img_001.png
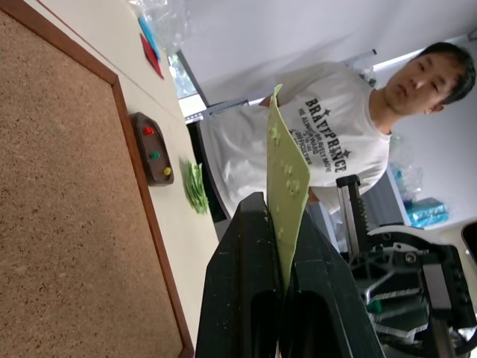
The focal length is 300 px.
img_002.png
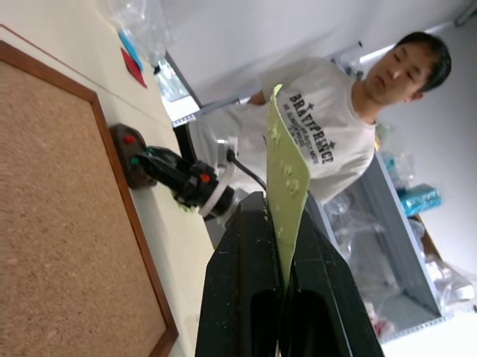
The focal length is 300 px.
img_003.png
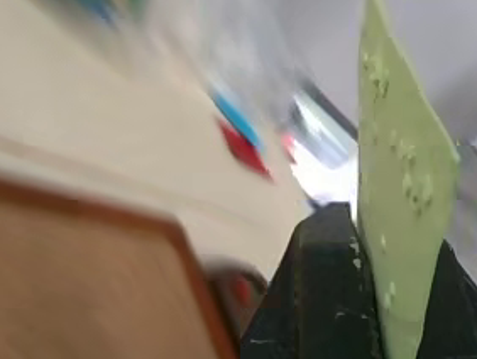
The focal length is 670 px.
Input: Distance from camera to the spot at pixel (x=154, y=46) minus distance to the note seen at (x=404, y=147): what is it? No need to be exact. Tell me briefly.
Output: By about 18in.
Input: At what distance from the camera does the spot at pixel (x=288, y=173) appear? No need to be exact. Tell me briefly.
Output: Roughly 30in from the viewpoint.
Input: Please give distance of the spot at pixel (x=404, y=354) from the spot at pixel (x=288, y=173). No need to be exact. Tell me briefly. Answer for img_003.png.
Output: Around 27in, point to point.
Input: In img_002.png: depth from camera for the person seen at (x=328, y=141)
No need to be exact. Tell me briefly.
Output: Somewhere near 39in.
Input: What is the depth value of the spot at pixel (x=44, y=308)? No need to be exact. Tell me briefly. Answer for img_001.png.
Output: 5in from the camera.
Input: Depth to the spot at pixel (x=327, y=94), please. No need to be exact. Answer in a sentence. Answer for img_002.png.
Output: That's 39in.
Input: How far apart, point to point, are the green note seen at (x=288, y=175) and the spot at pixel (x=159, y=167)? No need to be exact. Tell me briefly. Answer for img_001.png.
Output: About 12in, straight-line.
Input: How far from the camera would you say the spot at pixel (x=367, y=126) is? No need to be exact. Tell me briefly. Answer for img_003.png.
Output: About 3in.
